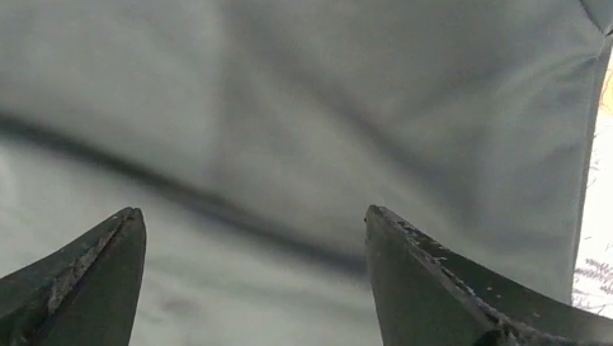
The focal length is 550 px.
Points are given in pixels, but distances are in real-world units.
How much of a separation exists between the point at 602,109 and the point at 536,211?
50 mm

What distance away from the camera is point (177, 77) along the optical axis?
10.25 inches

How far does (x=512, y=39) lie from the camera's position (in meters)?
0.235

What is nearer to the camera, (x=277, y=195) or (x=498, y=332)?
(x=498, y=332)

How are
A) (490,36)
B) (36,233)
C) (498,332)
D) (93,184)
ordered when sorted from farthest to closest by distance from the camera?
(36,233), (93,184), (490,36), (498,332)

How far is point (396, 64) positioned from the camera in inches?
9.64

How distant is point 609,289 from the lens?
0.251 m

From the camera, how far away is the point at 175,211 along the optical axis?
260 millimetres

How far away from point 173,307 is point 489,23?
19.9 centimetres

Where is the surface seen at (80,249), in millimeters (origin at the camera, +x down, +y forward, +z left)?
(16, 109, 46)

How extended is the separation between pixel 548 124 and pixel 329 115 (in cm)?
9.3

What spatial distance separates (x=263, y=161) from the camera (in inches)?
10.26

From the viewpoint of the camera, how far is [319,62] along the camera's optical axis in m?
0.250

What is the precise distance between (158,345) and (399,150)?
159mm

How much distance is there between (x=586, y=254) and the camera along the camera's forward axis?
0.250 m

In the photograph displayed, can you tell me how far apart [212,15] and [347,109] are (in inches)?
3.03

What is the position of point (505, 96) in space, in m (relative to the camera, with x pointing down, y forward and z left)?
(-0.033, 0.241, -0.084)

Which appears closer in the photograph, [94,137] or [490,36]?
[490,36]

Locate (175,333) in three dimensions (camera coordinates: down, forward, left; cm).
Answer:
(8.3, 27.9, 6.8)

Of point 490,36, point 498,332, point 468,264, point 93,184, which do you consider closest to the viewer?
point 498,332

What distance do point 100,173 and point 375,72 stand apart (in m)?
0.138

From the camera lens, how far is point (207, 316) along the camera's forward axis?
0.898 ft

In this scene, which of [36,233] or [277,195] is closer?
[277,195]
